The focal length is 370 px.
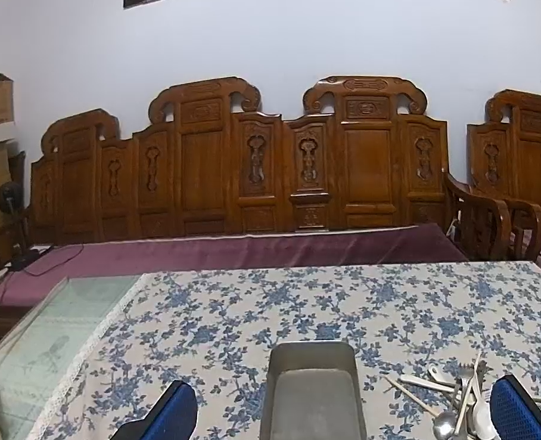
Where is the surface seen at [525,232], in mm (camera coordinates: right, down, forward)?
(837, 16, 1007)

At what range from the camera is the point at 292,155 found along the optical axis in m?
1.535

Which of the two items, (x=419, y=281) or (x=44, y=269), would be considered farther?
(x=44, y=269)

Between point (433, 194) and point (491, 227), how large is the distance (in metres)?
0.489

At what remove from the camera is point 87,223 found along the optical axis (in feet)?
5.559

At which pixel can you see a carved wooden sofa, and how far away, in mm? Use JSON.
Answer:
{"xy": [250, 183], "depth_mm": 1564}

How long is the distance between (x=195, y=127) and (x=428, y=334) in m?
1.330

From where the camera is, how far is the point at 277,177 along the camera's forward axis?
1546 mm

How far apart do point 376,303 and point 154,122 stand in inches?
52.93

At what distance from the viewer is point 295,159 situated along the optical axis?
153.4 centimetres

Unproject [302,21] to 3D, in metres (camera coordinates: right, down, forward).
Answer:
(0.099, -0.878, 1.448)

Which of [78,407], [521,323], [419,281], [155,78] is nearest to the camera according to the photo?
[78,407]

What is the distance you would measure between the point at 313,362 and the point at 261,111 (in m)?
1.252

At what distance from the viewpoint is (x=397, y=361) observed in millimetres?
529

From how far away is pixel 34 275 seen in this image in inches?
52.76

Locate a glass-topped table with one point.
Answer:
(47,350)

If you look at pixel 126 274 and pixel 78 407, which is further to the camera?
pixel 126 274

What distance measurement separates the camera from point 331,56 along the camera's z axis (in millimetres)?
1471

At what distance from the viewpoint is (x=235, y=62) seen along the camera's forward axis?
5.039 feet
